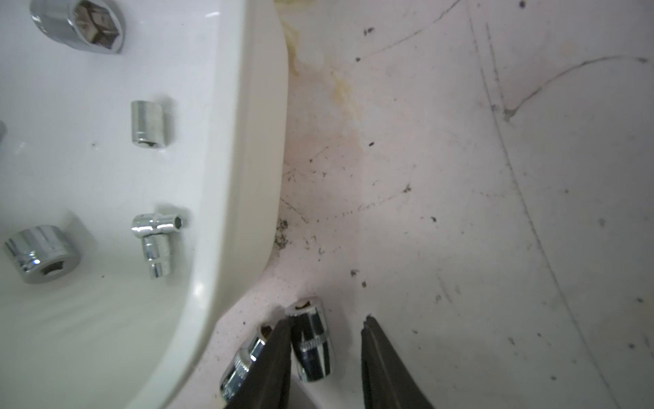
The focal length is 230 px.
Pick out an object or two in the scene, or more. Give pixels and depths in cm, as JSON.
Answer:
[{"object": "storage box", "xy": [227, 176], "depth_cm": 4.5}]

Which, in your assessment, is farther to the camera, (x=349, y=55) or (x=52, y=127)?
(x=52, y=127)

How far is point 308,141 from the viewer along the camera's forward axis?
0.365 ft

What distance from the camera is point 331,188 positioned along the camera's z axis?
10.8cm

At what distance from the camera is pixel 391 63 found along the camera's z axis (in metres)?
0.107

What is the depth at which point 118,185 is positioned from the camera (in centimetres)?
12.3

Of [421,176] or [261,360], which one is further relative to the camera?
[421,176]

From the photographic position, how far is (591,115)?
0.094m

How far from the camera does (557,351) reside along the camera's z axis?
0.299 ft

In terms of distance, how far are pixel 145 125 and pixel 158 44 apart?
4.3cm

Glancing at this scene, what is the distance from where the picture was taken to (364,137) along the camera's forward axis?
10.7 centimetres

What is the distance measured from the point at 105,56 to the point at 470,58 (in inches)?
7.50

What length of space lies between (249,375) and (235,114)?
0.066 meters

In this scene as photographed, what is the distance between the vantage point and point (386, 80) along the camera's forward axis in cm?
10.7

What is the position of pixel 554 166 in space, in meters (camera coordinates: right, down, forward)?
(0.096, -0.013, 0.095)

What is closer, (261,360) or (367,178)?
(261,360)

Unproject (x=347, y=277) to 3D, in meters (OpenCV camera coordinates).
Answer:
(0.011, 0.033, 0.105)

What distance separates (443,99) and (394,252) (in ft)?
0.221
